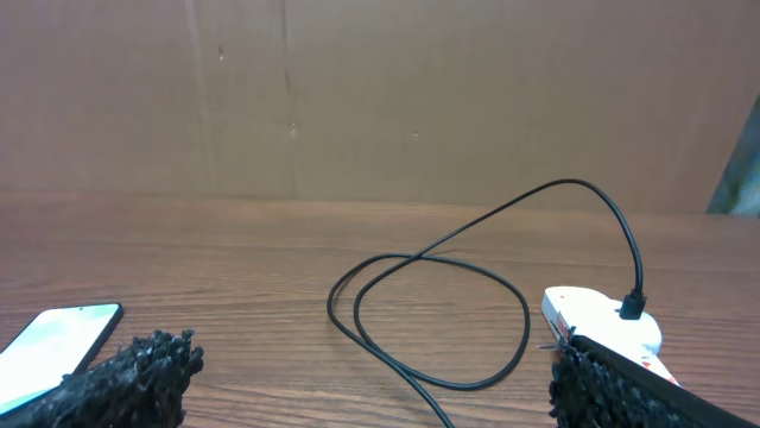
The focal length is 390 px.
The TCP must translate sideways to align with the phone seen at column 54, row 348, by 27.5 cm to the left.
